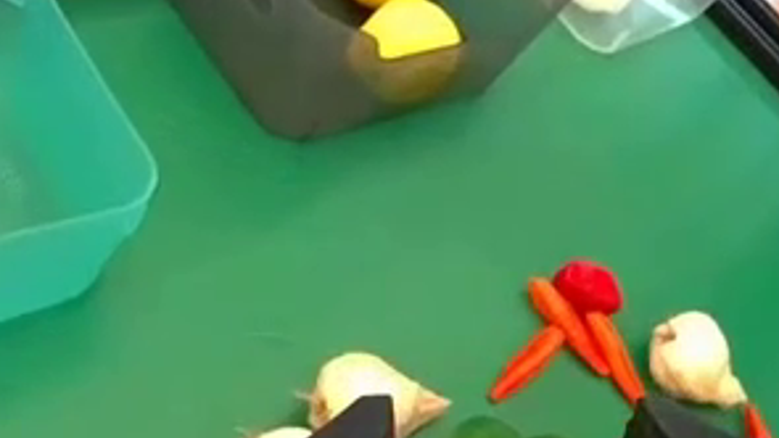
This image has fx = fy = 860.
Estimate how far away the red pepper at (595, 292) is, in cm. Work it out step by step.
Actual span ≈ 3.4 cm
Edges: (567, 265), (614, 311)
Span in pixels = √((614 − 567)² + (311 − 265)²) = 66 px
Distance = focal length × actual span / span in pixels = 860 × 3.4 / 66 = 44.3 cm
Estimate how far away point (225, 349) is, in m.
0.343
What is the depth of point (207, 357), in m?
0.338
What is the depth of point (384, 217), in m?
0.421
